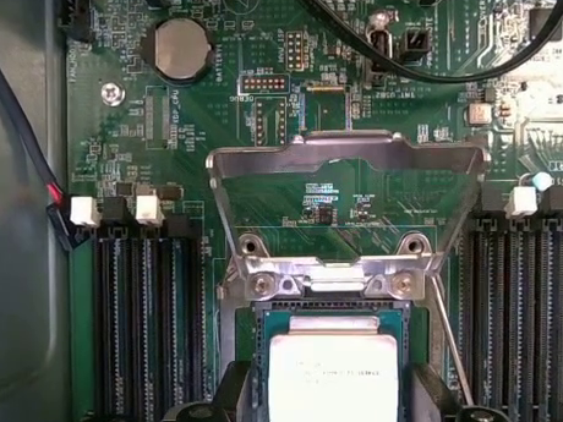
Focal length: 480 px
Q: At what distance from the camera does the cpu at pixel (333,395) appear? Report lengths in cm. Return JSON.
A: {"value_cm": 15.3}
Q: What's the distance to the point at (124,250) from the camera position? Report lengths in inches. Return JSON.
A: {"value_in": 6.4}
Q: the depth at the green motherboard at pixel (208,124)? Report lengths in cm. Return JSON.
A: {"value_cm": 16.6}
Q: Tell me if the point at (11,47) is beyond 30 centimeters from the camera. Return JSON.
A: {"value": false}
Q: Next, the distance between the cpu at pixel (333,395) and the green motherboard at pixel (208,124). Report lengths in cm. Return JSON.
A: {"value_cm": 10.0}
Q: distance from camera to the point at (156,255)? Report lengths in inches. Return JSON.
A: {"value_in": 6.4}
